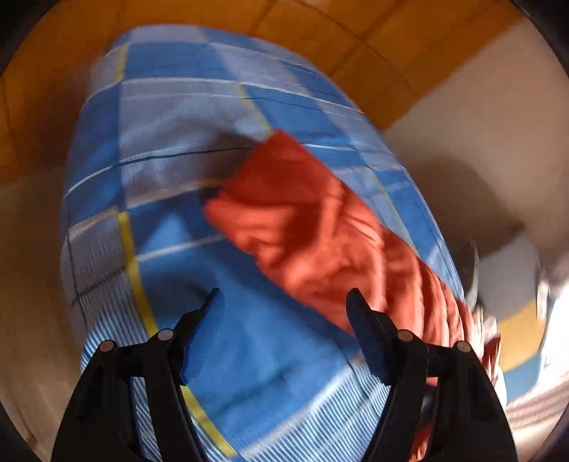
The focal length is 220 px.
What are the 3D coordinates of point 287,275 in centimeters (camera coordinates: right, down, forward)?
(0.2, 2.2, 12.6)

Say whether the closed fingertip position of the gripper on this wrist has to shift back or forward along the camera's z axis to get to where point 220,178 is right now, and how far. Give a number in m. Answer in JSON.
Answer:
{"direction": "forward", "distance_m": 0.026}

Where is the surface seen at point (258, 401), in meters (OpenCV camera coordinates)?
(-0.016, 0.098, 0.104)

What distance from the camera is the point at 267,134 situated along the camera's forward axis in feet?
0.69

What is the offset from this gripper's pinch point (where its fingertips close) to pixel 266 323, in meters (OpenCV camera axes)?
(-0.011, 0.019, 0.000)

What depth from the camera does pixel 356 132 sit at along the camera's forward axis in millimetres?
349

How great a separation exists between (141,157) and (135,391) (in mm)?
152

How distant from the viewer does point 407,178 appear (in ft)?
1.28

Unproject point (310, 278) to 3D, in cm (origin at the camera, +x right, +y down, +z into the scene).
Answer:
(1.6, 2.4, 13.2)

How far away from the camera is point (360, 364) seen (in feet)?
0.50

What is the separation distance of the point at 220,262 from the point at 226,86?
22.3 centimetres

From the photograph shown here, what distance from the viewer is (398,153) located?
1.23 meters

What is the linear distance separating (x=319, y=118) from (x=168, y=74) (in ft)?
0.73

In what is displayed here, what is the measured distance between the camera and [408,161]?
118.4 cm

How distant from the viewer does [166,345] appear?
66 millimetres

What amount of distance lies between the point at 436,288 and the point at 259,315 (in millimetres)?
205

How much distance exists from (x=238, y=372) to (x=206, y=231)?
9.0 cm

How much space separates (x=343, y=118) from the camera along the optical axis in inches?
13.66

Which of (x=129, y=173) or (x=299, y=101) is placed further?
(x=299, y=101)

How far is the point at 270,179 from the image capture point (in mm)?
141

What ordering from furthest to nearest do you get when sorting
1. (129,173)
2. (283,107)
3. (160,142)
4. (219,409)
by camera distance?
1. (283,107)
2. (160,142)
3. (129,173)
4. (219,409)

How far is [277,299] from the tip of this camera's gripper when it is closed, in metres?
0.01

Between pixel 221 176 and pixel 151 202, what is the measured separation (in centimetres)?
5.8

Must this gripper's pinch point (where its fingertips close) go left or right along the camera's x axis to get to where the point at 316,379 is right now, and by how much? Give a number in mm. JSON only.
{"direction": "right", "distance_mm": 23}

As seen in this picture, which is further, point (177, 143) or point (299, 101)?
point (299, 101)

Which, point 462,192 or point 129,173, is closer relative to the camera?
point 129,173

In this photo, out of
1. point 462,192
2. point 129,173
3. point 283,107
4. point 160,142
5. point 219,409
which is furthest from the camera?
point 462,192
